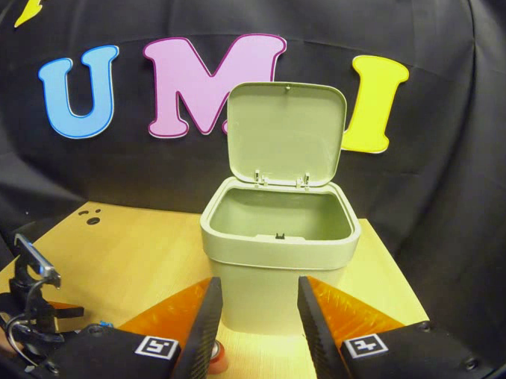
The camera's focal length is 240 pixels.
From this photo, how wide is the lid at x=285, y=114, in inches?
My estimate is 7.5 inches.
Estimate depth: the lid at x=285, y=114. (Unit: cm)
The camera is 36.9 centimeters from the lid at x=285, y=114.
